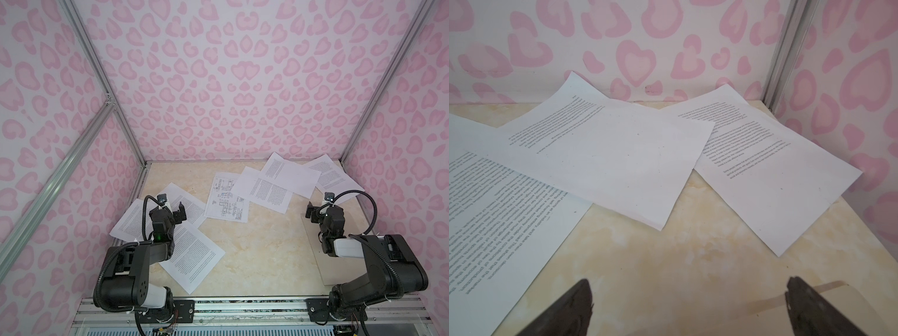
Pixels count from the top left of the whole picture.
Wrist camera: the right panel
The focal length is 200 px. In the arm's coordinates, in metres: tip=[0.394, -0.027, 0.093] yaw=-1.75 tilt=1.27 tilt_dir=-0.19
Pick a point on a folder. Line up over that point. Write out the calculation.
Folder: at (713, 335)
Spot straight below the gripper: (681, 329)
Gap right in the picture: about 0.025 m
Gap up in the picture: about -0.004 m
Picture right, in the arm's axes = (cos(yaw), sin(yaw)) = (cos(-1.75), sin(-1.75)) = (-0.178, -0.984)
Picture up, in the arm's axes = (-sin(yaw), cos(yaw)) = (0.984, -0.178)
Move = gap right * picture right + gap up * picture up = 0.025 * (-0.178, -0.984) + (-0.004) * (0.984, -0.178) = (-0.008, -0.024) m
Target = tip + move = (0.394, -0.027) + (-0.008, -0.024) = (0.386, -0.051) m
Length of the move = sqrt((-0.008)^2 + (-0.024)^2) = 0.025 m
Lined up before moving (within 0.02 m)? 0.025 >= 0.02, so no
